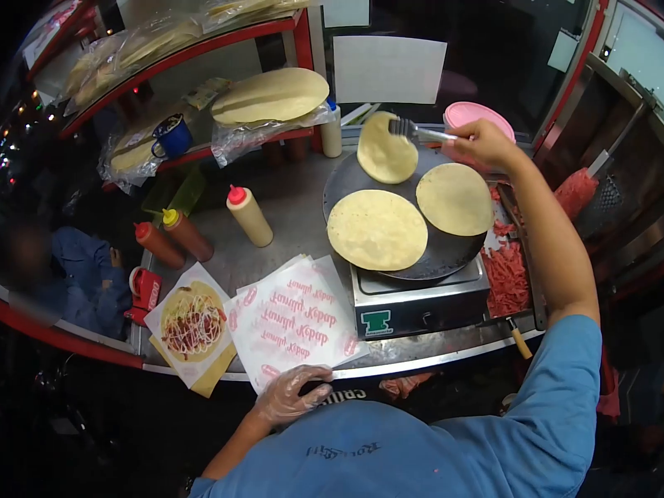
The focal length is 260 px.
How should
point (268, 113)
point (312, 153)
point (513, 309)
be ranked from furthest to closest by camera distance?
point (312, 153), point (513, 309), point (268, 113)

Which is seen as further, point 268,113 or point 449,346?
point 449,346

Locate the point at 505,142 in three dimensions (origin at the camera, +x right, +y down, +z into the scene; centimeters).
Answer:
(26.3, -16.8, 30.3)

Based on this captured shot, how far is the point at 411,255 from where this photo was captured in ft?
1.430

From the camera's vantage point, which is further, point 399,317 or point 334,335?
point 334,335

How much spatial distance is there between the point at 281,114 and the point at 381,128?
0.202m

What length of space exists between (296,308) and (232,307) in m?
0.161

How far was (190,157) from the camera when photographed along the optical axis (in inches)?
18.52

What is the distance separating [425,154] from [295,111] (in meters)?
0.309

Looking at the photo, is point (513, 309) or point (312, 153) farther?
point (312, 153)

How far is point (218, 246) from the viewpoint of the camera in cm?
66.9

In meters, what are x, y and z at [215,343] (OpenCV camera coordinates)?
(-0.282, 0.223, 0.539)

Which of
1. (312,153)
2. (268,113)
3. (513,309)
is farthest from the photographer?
(312,153)

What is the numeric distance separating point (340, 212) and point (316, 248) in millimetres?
170

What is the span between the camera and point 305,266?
0.608 meters

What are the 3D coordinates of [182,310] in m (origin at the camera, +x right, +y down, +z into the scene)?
(-0.396, 0.157, 0.575)

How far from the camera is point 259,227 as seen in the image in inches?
22.55

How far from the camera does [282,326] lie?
1.804ft

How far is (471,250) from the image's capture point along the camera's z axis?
42.1cm

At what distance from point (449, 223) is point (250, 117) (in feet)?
1.392

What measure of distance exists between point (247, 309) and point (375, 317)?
11.91 inches

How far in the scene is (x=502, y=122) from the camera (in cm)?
55.3

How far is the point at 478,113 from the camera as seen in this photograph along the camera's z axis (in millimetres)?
580
